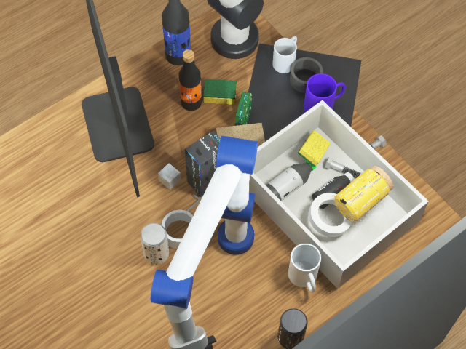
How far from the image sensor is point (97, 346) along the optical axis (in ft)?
7.43

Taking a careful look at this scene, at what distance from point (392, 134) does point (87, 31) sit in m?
1.27

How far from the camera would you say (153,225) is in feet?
7.51

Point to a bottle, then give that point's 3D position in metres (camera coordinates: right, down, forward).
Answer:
(190, 83), at (-0.116, -0.248, 2.475)

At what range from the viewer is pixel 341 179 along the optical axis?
2.43 m

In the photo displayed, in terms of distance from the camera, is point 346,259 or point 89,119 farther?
point 89,119

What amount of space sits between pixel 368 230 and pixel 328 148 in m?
0.27

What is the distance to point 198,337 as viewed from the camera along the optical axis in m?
2.03

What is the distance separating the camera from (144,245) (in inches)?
89.68

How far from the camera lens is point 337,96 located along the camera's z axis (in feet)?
8.48

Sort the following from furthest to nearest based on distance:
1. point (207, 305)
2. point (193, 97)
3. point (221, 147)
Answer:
1. point (193, 97)
2. point (207, 305)
3. point (221, 147)

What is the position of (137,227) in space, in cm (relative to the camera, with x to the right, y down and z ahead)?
(-25.4, 14.2, 242.0)

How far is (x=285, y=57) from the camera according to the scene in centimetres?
259.3

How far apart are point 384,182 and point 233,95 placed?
52.6 cm

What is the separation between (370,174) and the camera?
232.3 centimetres

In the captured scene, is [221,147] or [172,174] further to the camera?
[172,174]

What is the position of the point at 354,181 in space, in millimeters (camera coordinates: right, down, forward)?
(310, 18, 2332)

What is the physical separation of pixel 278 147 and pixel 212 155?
0.762 feet
